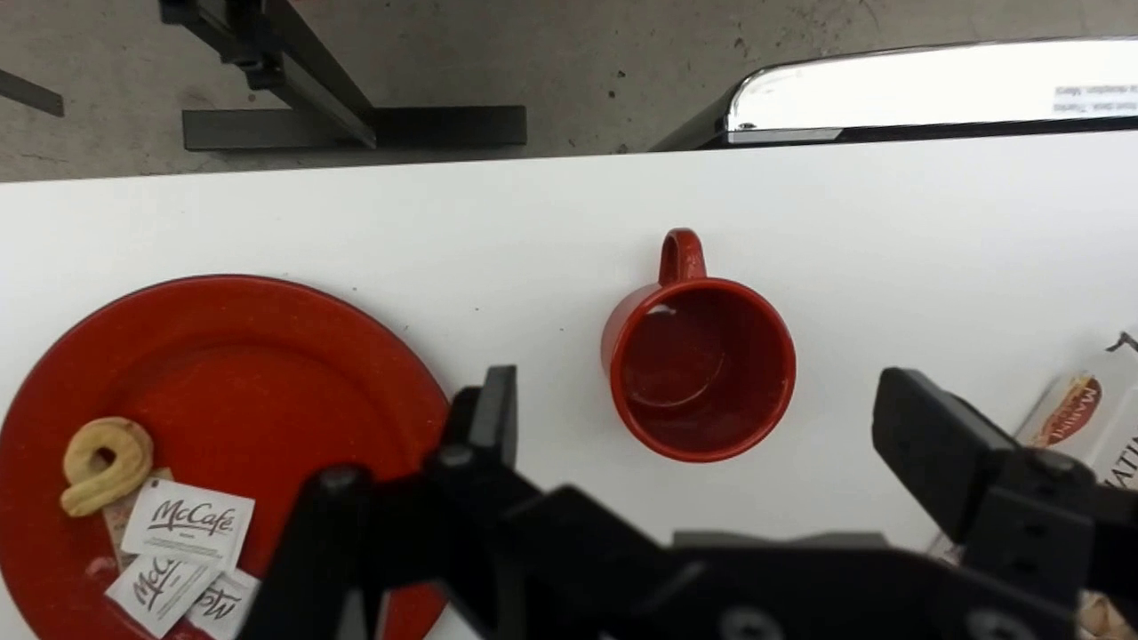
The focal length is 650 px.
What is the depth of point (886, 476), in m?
0.413
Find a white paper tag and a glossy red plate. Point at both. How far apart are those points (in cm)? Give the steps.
White paper tag: pixel (188, 525), depth ~ 37.5 cm
Glossy red plate: pixel (270, 385), depth ~ 38.0 cm
Gap across the image ~ 9.2 cm
Depth gap = 38.0 - 37.5 = 0.5 cm
Straight-line distance = sqrt(gap across the image**2 + depth gap**2) = sqrt(9.2**2 + 0.5**2) = 9.2 cm
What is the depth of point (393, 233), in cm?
38.1
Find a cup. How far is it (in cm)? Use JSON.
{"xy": [697, 348], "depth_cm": 39.0}
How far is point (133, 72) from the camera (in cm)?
128.2
